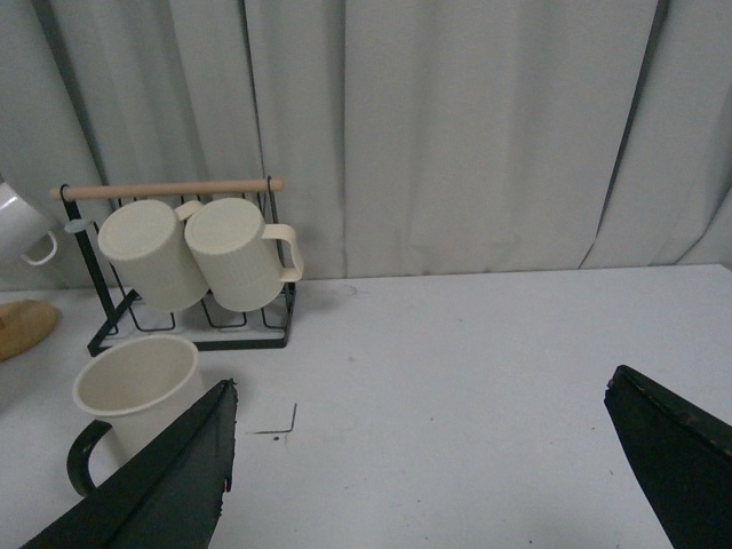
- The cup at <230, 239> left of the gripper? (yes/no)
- Yes
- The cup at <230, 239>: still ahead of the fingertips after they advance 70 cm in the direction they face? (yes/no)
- No
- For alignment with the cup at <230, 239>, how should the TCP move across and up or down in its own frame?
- Left 13.4 cm; down 10.8 cm
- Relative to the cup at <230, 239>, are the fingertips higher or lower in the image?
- Lower
